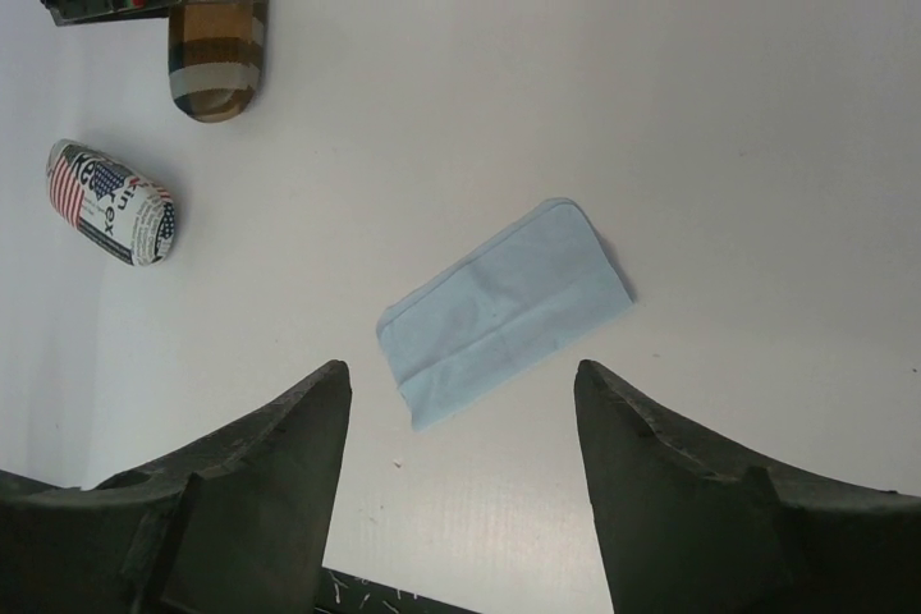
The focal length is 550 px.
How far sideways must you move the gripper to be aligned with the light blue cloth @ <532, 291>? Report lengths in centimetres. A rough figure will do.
right 3

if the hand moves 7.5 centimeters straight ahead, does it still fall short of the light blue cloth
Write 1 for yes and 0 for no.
1

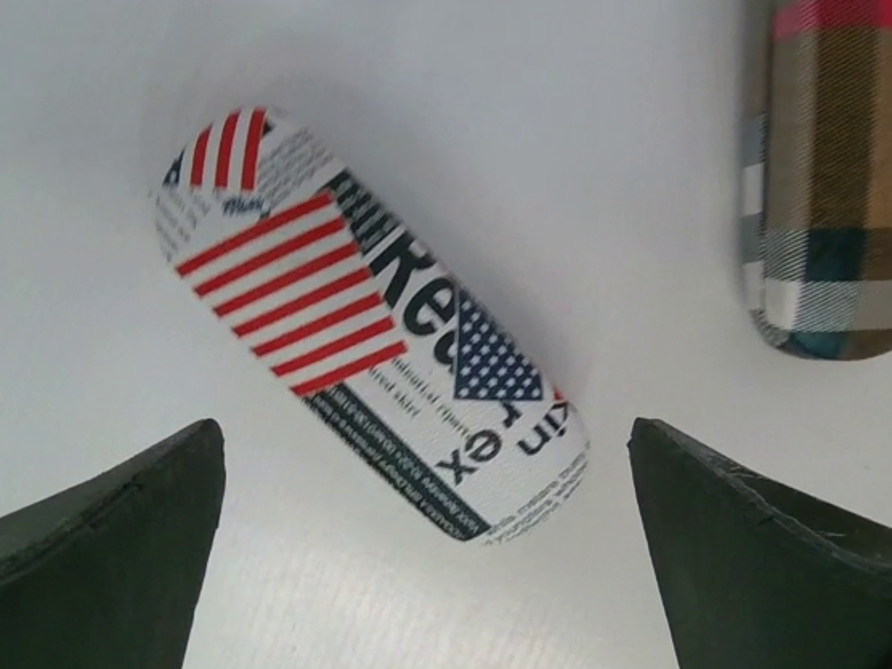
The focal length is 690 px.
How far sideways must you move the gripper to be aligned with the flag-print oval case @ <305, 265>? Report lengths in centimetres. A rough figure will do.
left 4

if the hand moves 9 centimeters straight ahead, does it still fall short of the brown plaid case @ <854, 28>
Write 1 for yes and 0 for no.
1

